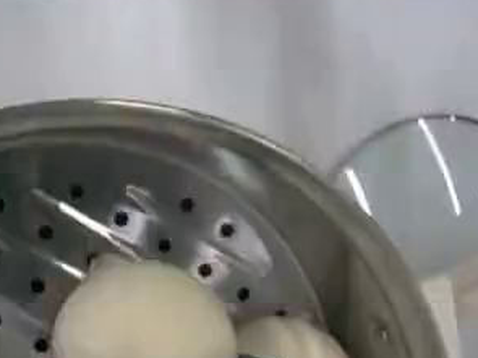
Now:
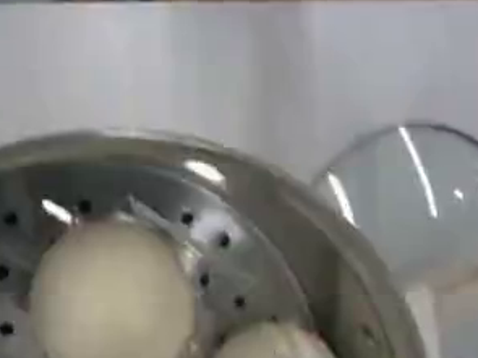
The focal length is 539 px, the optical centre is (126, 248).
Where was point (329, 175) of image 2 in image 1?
[347, 169]
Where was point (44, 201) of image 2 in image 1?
[33, 186]
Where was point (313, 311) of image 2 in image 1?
[323, 306]
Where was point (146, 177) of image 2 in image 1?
[142, 161]
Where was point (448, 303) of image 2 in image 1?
[472, 302]
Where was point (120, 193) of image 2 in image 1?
[116, 180]
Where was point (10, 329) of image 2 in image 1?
out of view
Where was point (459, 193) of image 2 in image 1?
out of view
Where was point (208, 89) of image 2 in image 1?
[216, 80]
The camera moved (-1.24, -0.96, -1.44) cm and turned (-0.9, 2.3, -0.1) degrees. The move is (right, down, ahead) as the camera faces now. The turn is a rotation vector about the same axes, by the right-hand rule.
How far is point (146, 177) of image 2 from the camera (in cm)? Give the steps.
Same point in image 1: (142, 161)
Lens distortion: small
Corrected for the turn = (142, 161) rotated by (0.9, -2.3, 0.1) degrees = (121, 152)
Shift in x = 121 − 146 = -25 px
Pixels from centre = 121 − 126 = -5 px
Depth = (focal length × move right − pixels from centre × move ahead) ÷ shift = (539 × (-1.24) − (-5) × (-1.44)) ÷ (-25) = (-668.36 − 7.2) ÷ (-25) = -675.56 ÷ (-25) = 27.0 cm
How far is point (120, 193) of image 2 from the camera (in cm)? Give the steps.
Same point in image 1: (116, 180)
Lens distortion: small
Corrected for the turn = (116, 180) rotated by (0.9, -2.3, 0.1) degrees = (94, 171)
Shift in x = 94 − 120 = -26 px
Pixels from centre = 94 − 126 = -32 px
Depth = (focal length × move right − pixels from centre × move ahead) ÷ shift = (539 × (-1.24) − (-32) × (-1.44)) ÷ (-26) = (-668.36 − 46.08) ÷ (-26) = -714.44 ÷ (-26) = 27.5 cm
